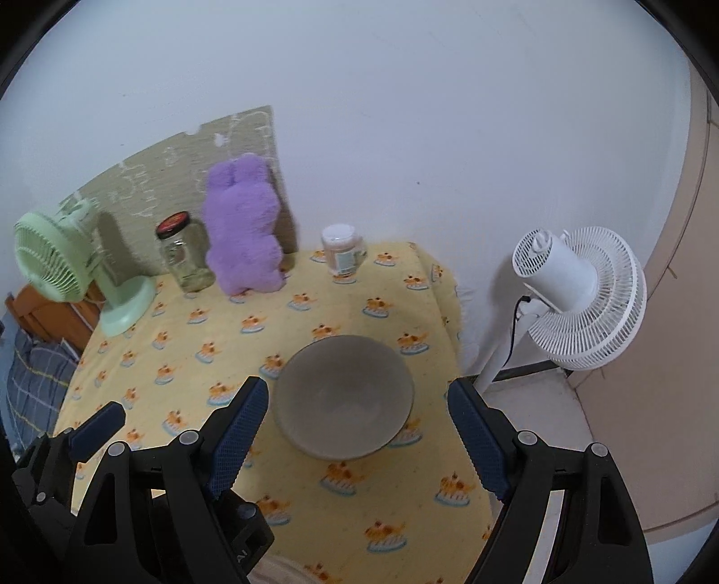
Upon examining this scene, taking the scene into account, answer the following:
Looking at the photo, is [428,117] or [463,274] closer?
[428,117]

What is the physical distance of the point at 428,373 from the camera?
321mm

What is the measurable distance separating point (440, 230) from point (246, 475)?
0.513 m

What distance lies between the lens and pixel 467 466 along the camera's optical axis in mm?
238

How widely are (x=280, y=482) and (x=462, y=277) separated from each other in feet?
1.780

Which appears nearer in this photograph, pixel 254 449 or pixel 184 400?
pixel 254 449

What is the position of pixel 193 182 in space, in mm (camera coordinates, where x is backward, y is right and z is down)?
(-397, -295, -227)

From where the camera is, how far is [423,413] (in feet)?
0.940

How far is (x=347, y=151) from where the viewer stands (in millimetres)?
394

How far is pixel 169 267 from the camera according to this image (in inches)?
16.08

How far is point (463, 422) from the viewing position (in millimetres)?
97

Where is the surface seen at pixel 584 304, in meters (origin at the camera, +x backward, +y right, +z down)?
(-0.368, 0.400, -0.006)

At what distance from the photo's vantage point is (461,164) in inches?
16.17

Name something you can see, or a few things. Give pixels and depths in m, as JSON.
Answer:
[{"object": "white floor fan", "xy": [580, 297], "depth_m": 0.367}]

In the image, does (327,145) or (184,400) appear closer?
(184,400)

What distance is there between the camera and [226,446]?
74mm

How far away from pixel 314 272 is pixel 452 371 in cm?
27.6

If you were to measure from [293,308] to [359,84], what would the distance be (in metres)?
0.362
